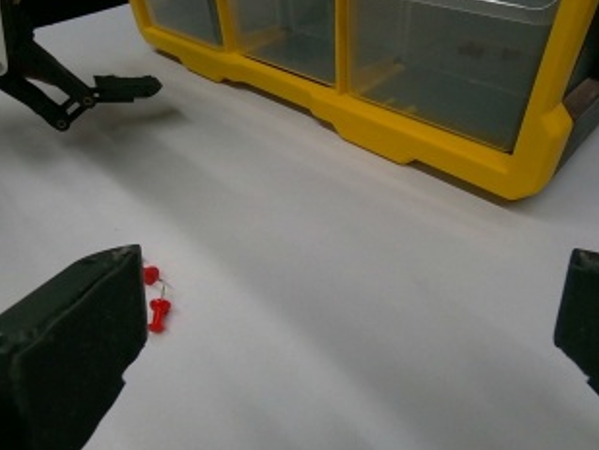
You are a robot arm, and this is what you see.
Which is nearer to us in this shot, the spot at 336,96 or the spot at 598,249?
A: the spot at 336,96 B: the spot at 598,249
B
If you measured straight from the spot at 598,249 to the spot at 336,96 with a ruler, what would you get?
A: 0.056 meters B: 0.171 meters C: 0.098 meters
B
Is the spot at 365,299 less than 0.25 meters away from where the picture was taken?
A: Yes B: No
A
Camera-to-spot at 565,192 range?
A: 0.224 meters B: 0.149 meters
A
I'm checking: the spot at 501,14 further than 0.4 meters from the camera?
A: No B: Yes
A
What is the distance between the camera and the spot at 596,111?
A: 0.216 meters B: 0.107 meters
A
The spot at 150,336 is how far from the camera?
A: 0.181 meters B: 0.718 meters C: 0.361 meters D: 0.091 meters
A
How far would I have to move to get from the spot at 565,192 to the spot at 365,299 in a straight line?
A: 0.065 meters B: 0.131 meters
B
